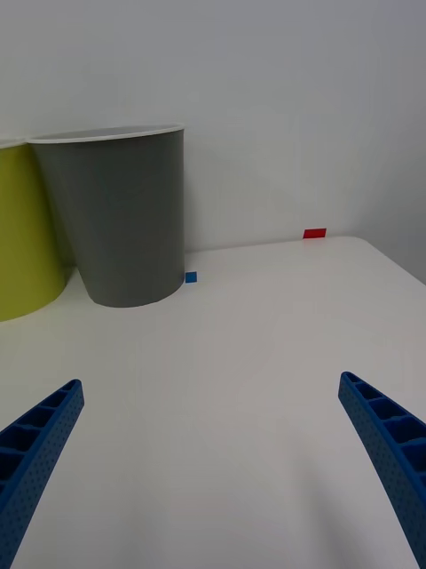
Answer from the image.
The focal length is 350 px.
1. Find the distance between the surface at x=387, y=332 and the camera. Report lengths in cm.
about 40.3 centimetres
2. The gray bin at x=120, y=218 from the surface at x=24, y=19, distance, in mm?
about 336 millimetres
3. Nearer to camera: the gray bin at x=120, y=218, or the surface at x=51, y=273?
the gray bin at x=120, y=218
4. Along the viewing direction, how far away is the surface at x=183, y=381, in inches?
about 14.7 inches
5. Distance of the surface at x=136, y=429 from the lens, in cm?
about 32.7 centimetres
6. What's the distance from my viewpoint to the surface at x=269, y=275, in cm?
about 56.6 centimetres
